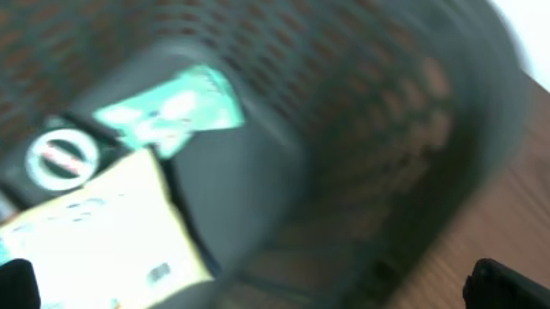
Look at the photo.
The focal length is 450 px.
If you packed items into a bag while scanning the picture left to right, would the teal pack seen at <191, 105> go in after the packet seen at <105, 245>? yes
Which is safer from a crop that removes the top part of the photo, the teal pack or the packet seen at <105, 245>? the packet
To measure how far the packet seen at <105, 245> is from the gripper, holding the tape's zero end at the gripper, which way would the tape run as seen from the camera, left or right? left
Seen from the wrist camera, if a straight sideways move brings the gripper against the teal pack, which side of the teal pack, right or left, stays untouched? left
